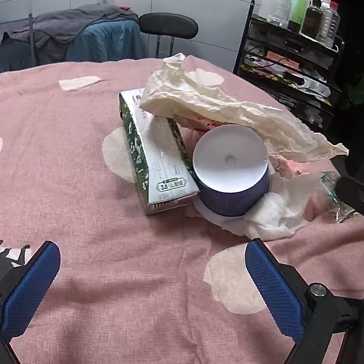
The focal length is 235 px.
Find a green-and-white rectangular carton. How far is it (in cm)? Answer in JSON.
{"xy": [158, 157], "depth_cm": 19.9}
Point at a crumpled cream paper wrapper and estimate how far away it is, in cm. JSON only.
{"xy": [228, 111], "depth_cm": 15.7}
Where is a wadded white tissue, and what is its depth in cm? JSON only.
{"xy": [274, 214], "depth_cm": 17.6}
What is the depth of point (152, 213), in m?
0.218
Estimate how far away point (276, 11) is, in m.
0.623
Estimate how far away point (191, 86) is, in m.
0.172
